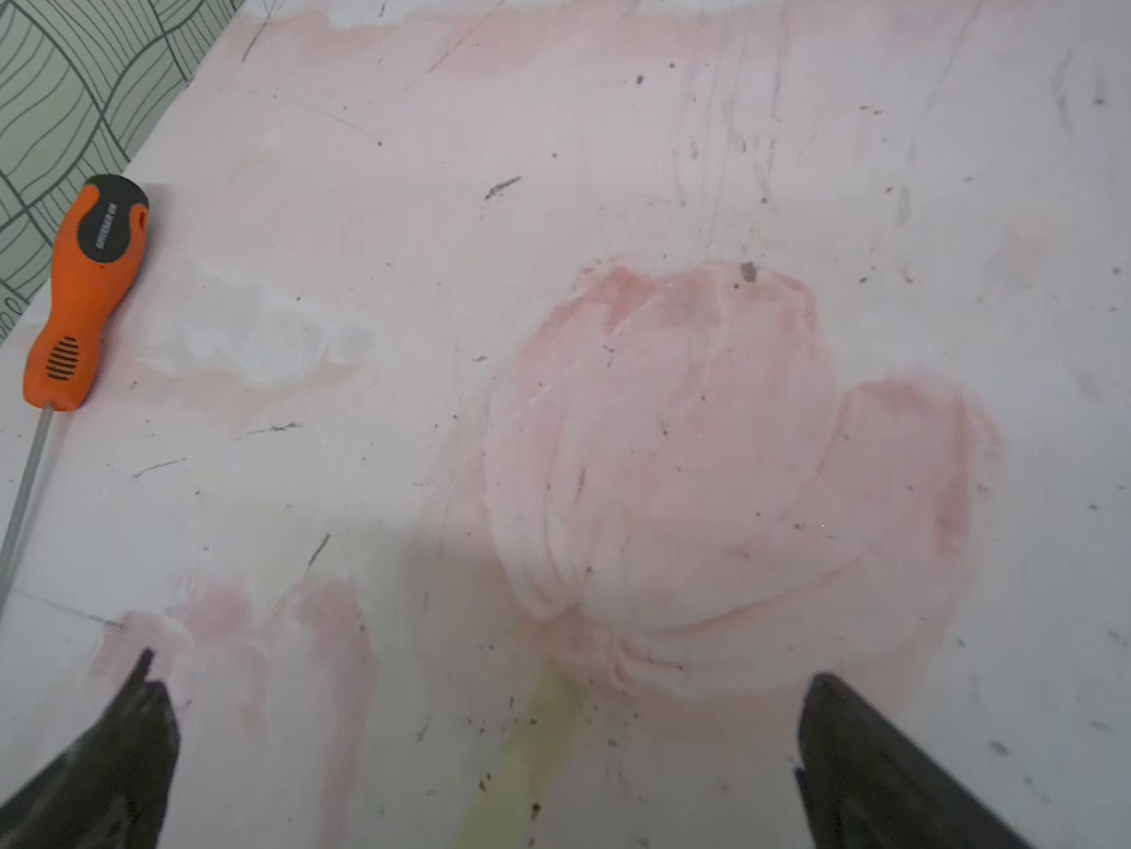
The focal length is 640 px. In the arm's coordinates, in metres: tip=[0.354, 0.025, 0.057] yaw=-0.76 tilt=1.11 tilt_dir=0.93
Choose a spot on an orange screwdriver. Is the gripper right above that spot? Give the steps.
Orange screwdriver: at (88, 294)
Going straight down, the gripper lands at: (540, 753)
Error right in the picture ≈ -0.145 m
Error up in the picture ≈ 0.129 m
Picture right, in the arm's axes = (cos(yaw), sin(yaw)) = (cos(-0.76), sin(-0.76)) = (0.725, -0.689)
Picture up, in the arm's axes = (-sin(yaw), cos(yaw)) = (0.689, 0.725)
Move = error right × picture right + error up × picture up = -0.145 × (0.725, -0.689) + 0.129 × (0.689, 0.725) = (-0.016, 0.193) m
New position = tip + move = (0.354, 0.025) + (-0.016, 0.193) = (0.338, 0.218) m
Distance to move = √((-0.016)² + 0.193²) = 0.194 m
Lined up (within 0.02 m)? 0.194 ≥ 0.02, so no
